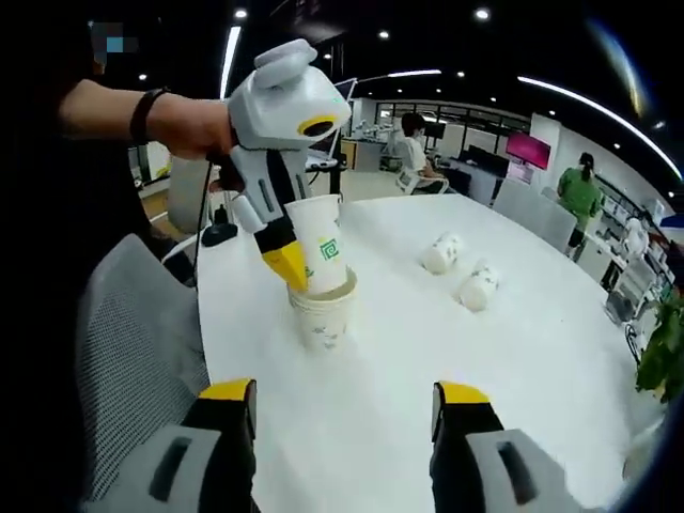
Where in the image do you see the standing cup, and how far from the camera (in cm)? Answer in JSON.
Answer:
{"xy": [322, 315], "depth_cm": 22.0}

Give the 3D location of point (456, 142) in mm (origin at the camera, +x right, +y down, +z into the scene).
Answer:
(2696, -3101, 4158)

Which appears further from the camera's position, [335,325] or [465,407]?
[335,325]

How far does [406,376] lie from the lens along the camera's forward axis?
0.248 meters

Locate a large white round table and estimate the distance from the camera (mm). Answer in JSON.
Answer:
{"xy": [449, 363], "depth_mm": 261}

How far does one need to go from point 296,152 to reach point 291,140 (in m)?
0.039

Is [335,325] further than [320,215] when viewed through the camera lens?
Yes

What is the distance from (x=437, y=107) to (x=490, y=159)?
2.320 m

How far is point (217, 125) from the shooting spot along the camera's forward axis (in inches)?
4.88

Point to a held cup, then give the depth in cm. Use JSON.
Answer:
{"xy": [322, 248], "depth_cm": 19.5}

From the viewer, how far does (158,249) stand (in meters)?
0.623

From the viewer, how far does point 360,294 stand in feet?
1.209

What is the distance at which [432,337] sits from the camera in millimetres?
300

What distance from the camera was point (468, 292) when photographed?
340 mm

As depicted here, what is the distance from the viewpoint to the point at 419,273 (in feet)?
1.402

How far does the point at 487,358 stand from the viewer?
264mm

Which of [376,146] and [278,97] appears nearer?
[278,97]

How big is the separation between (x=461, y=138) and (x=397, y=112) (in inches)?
77.74

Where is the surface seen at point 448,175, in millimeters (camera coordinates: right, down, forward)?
(1983, -1842, 3609)

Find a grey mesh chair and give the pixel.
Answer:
(139, 353)

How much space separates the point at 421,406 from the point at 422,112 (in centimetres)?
642.2
